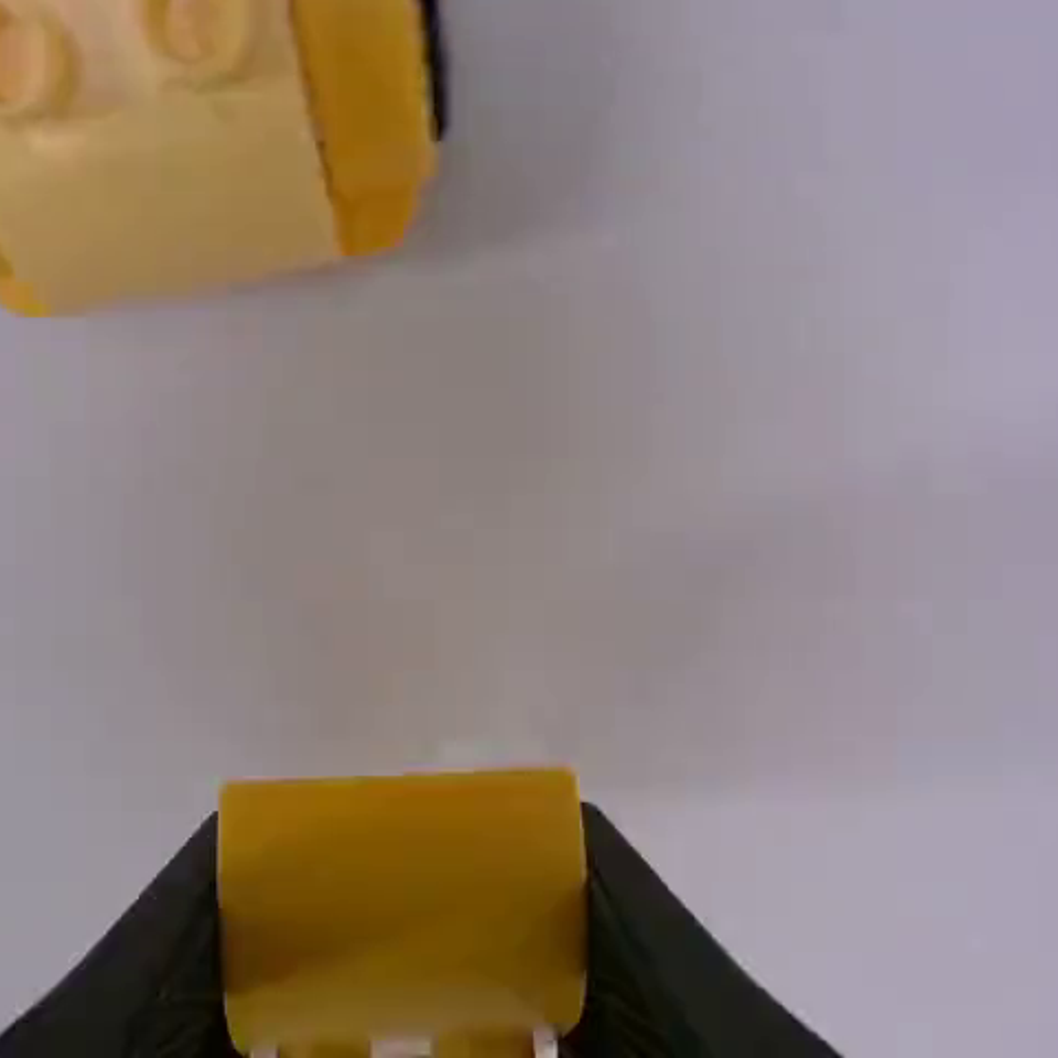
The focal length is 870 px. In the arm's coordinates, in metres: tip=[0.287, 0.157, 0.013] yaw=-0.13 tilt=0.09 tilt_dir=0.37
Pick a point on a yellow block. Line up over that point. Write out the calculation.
Yellow block: at (404, 904)
Where the gripper would land: (412, 856)
Error right in the image ≈ -0.001 m
Error up in the image ≈ 0.011 m (as if seen from straight overhead; perspective puts the point's pixel below the landing spot)
Image right, in the arm's axes = (cos(yaw), sin(yaw)) = (cos(-0.13), sin(-0.13)) = (0.992, -0.130)
Image up, in the arm's axes = (-sin(yaw), cos(yaw)) = (0.130, 0.992)
Move = error right × image right + error up × image up = -0.001 × (0.992, -0.130) + 0.011 × (0.130, 0.992) = (0.000, 0.011) m
Target = tip + move = (0.287, 0.157) + (0.000, 0.011) = (0.287, 0.168) m
Length of the move = √(0.000² + 0.011²) = 0.011 m
Already lined up (within 0.02 m)? 0.011 < 0.02, so yes
